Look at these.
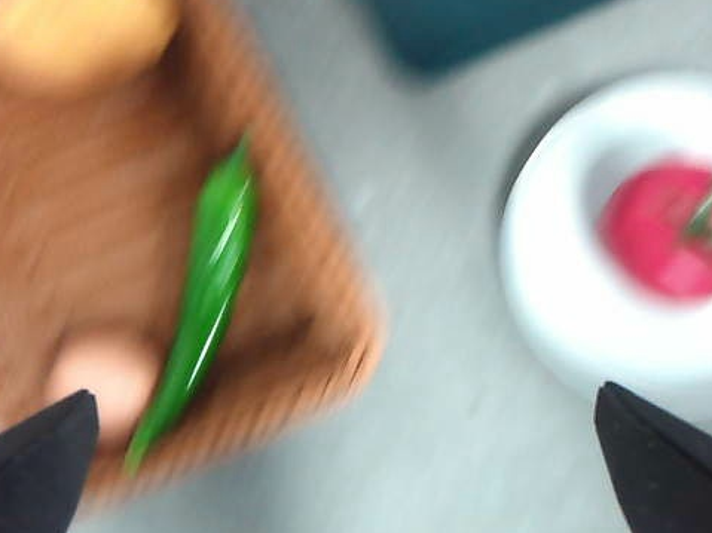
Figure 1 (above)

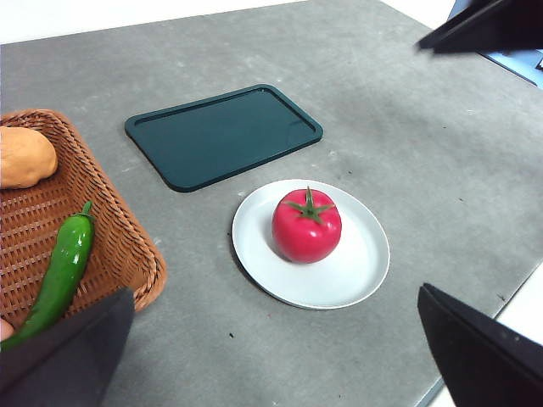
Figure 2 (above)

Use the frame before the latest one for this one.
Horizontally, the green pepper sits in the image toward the left.
